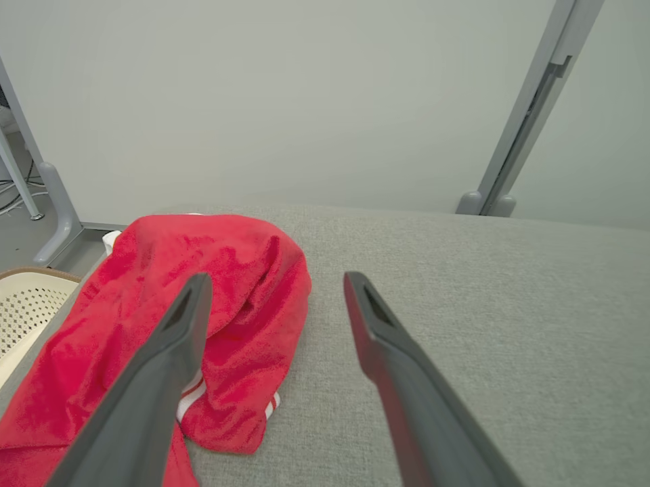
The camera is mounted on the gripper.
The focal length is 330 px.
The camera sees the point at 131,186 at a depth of 738 mm.
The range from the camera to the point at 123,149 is 681 mm.
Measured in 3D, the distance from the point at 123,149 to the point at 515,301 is 753 mm.
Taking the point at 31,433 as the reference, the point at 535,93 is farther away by 487 mm.
